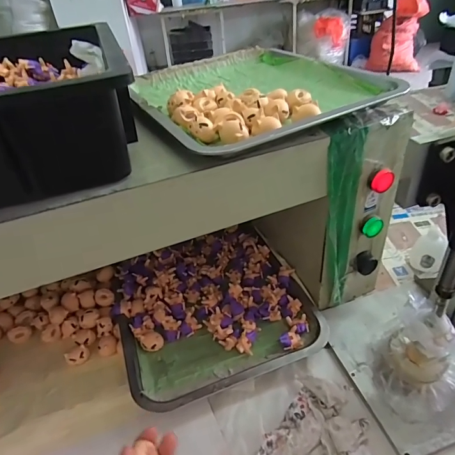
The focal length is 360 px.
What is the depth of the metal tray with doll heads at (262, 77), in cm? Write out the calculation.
Edges: (171, 134), (402, 80)
Real size ≈ 30.3 cm
Apparent size = √((402 - 171)² + (134 - 80)²) = 237 px
Distance = focal length × real size / apparent size = 360 × 30.3 / 237 = 46.0 cm
